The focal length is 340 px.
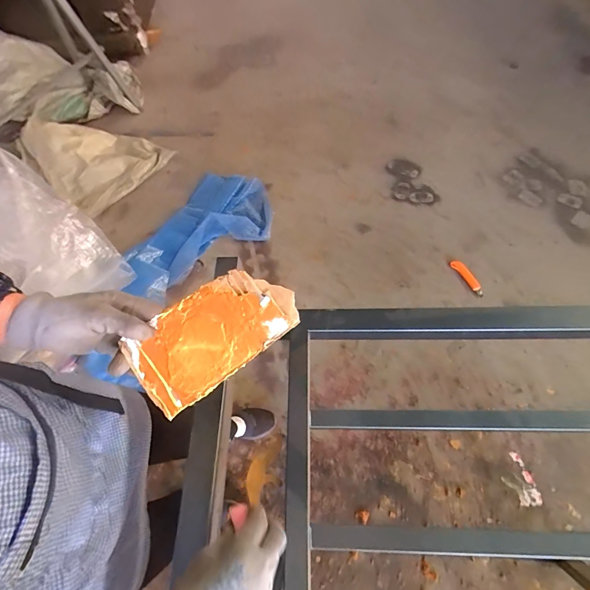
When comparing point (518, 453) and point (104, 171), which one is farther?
point (104, 171)

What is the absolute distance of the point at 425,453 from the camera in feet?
3.687

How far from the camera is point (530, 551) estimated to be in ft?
1.315

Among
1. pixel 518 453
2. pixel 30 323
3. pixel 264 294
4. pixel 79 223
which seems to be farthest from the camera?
pixel 518 453

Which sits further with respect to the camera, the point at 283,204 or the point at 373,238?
the point at 283,204

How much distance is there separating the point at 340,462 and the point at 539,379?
2.420ft

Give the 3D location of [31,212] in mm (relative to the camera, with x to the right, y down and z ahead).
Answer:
(-770, -242, 1005)

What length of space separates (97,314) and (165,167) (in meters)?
1.803

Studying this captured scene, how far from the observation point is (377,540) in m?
0.415

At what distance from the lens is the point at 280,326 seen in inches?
16.68

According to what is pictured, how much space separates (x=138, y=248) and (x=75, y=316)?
132.5cm

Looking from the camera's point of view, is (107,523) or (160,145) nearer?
(107,523)

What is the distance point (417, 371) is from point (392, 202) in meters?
0.867

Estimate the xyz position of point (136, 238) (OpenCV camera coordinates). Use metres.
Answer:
(-0.841, -0.298, 1.820)

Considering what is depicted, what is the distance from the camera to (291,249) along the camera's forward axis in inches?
59.67

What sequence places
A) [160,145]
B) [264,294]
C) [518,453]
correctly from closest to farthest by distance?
1. [264,294]
2. [518,453]
3. [160,145]

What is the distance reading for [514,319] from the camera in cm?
52.2

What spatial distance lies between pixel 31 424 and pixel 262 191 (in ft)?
4.912

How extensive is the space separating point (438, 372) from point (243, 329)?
41.23 inches

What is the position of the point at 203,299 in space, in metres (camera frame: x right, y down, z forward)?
(-0.111, 0.006, 0.420)

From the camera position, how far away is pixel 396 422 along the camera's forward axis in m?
0.473

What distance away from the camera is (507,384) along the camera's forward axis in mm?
1199

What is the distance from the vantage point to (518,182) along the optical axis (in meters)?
1.672
